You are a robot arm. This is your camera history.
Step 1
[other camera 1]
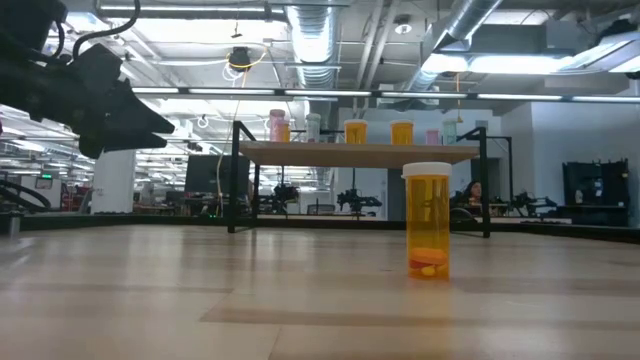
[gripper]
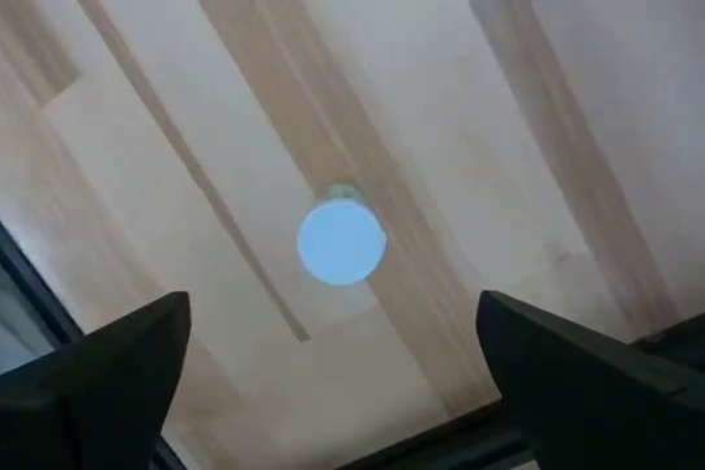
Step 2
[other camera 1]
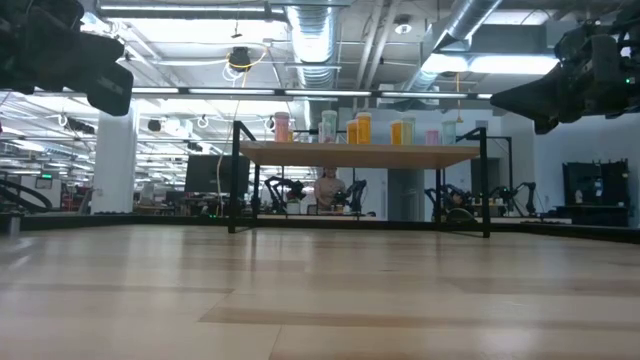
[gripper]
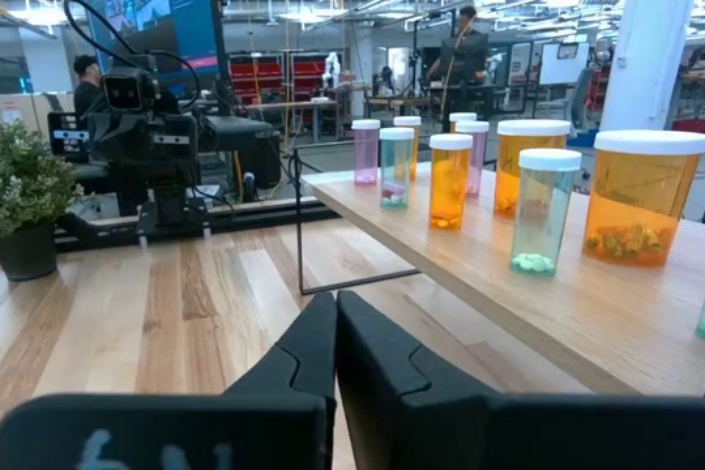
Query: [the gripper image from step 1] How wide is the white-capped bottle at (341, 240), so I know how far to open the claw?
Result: Roughly 2.7 cm
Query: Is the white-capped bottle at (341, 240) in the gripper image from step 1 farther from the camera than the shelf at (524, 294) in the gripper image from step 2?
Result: No
